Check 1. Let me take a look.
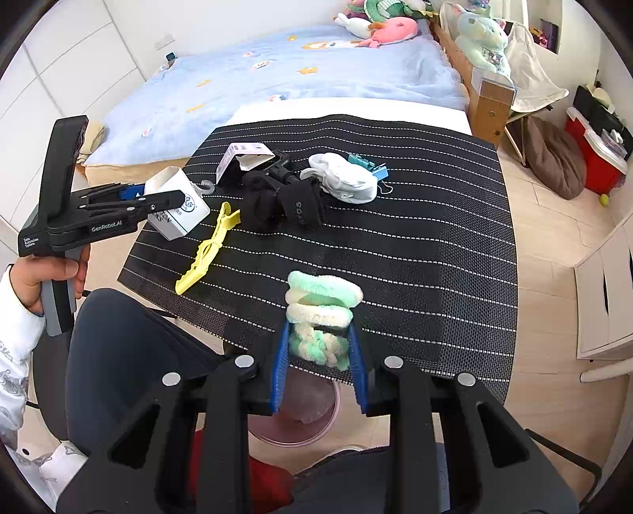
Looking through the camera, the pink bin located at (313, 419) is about 49.3 cm away.
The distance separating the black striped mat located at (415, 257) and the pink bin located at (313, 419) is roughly 50.8 cm.
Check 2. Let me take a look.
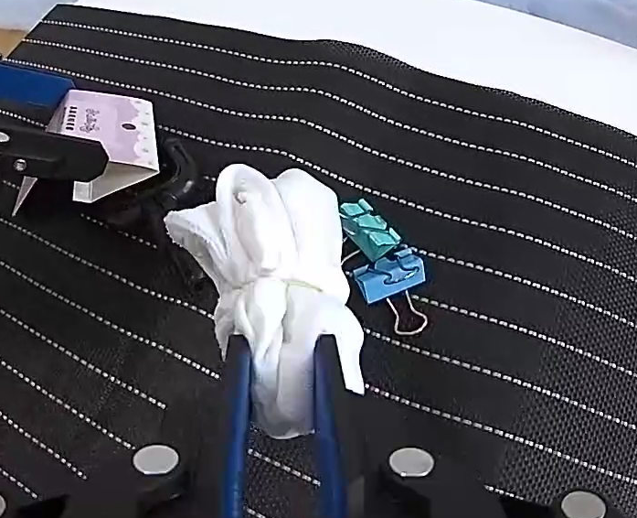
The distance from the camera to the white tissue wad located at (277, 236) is 13.6 cm.
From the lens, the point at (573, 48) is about 27.9 cm away.
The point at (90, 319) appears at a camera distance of 22.8 cm.
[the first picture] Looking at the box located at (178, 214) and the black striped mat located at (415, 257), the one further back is the box.
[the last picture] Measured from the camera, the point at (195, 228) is 14.5 cm away.
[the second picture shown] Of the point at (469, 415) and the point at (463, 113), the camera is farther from the point at (463, 113).
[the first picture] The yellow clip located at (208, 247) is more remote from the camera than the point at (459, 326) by 6.8 cm.
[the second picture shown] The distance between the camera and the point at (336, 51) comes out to 28.2 cm.
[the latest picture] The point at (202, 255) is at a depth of 14.6 cm.
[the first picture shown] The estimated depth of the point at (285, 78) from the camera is 59.4 cm.
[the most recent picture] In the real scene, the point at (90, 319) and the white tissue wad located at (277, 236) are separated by 13.2 cm, point to point.
